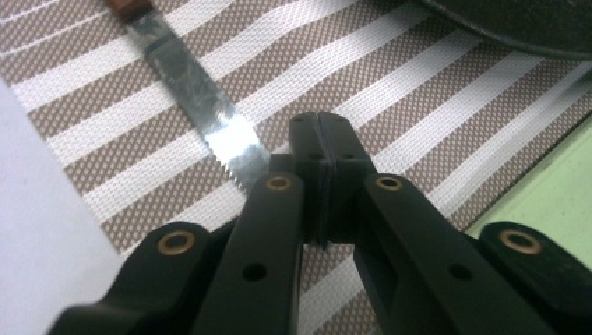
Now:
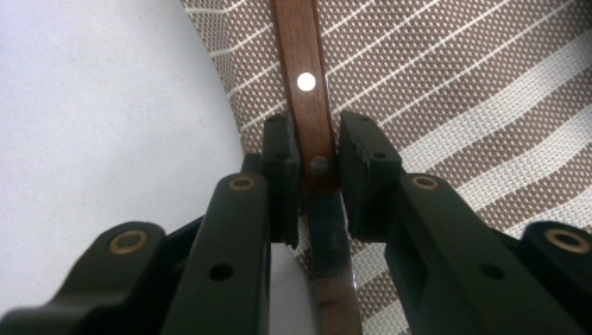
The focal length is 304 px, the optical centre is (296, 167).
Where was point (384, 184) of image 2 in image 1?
on the gripper
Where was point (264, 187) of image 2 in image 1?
on the gripper
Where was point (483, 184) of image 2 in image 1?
[231, 50]
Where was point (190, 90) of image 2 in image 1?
out of view
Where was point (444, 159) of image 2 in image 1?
[193, 29]
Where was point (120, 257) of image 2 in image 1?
on the gripper
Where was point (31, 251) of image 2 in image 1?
out of view
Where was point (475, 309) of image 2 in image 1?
on the gripper
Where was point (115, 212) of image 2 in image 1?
out of view
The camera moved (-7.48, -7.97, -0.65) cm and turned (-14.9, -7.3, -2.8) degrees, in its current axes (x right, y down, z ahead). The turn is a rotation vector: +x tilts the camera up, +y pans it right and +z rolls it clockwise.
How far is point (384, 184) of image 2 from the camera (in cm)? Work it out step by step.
Match in image 1: it moves with the camera, so can't triangulate
Depth ≈ 7.7 cm
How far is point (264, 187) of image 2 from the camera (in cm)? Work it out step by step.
Match in image 1: it moves with the camera, so can't triangulate
Depth ≈ 7.3 cm
